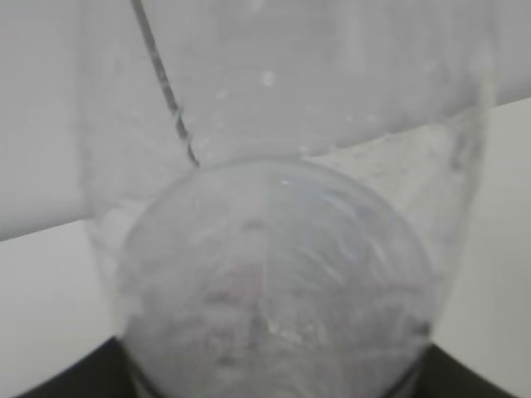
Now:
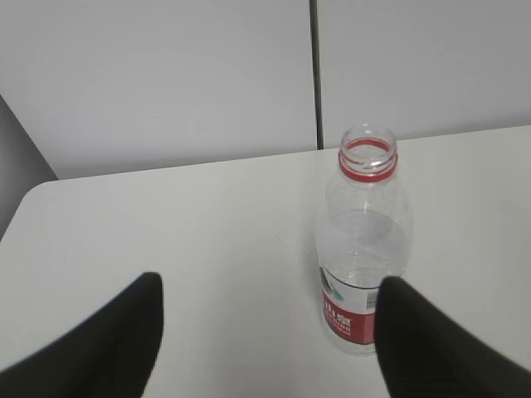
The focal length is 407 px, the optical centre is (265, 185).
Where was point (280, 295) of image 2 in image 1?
out of view
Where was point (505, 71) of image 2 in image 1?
[410, 48]
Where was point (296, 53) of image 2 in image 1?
[123, 48]
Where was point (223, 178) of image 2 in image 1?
[58, 244]
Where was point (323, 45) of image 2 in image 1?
[157, 31]
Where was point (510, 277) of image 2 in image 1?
[477, 313]
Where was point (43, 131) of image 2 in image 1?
out of view
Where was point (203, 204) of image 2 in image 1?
[15, 284]
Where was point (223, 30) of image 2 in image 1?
[9, 24]
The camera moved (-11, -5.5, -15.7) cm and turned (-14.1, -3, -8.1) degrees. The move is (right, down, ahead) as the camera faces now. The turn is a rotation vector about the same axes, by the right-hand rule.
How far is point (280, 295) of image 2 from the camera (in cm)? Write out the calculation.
In image 1: out of view, so can't triangulate
Depth ≈ 39.9 cm
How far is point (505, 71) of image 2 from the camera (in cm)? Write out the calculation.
In image 1: (410, 48)
Lens distortion: small
With the camera's turn undone = (410, 48) rotated by (14.1, 3, 8.1) degrees = (482, -53)
Shift in y = -53 − 71 = -124 px
Pixels from centre = -53 − 185 = -238 px
Depth = (focal length × move down − pixels from centre × move ahead) ÷ shift = (407 × (-5.5) − (-238) × (-15.7)) ÷ (-124) = (-2238.5 − 3736.6) ÷ (-124) = -5975.1 ÷ (-124) = 48.2 cm
